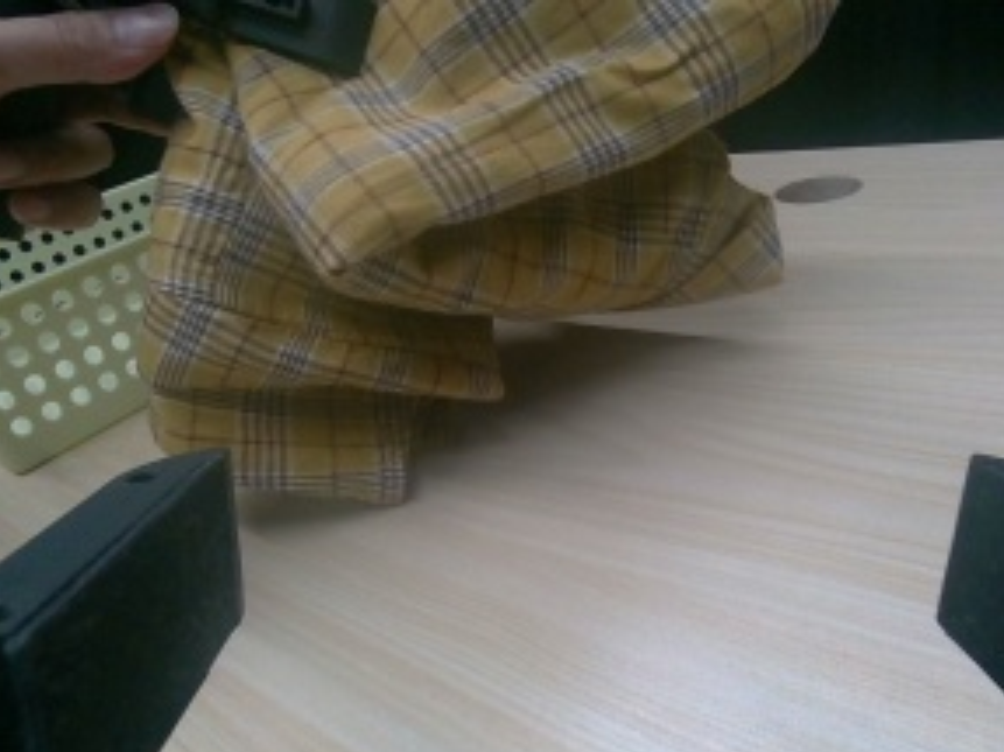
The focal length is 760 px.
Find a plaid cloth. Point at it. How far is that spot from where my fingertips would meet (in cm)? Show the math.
Where the fingertips would meet: pixel (573, 463), depth: about 11.2 cm
Plaid cloth: pixel (446, 194), depth: about 20.8 cm
Forward = object depth - fingertip depth = 20.8 - 11.2 = 9.6 cm
Right of the fingertips: about -2.7 cm
Down from the fingertips: about -6.8 cm
Straight-line distance = sqrt(forward^2 + right^2 + down^2) = sqrt(9.6^2 + (-2.7)^2 + (-6.8)^2) = 12.1 cm
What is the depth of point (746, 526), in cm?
22.5
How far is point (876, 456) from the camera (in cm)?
23.7
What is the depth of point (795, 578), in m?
0.203
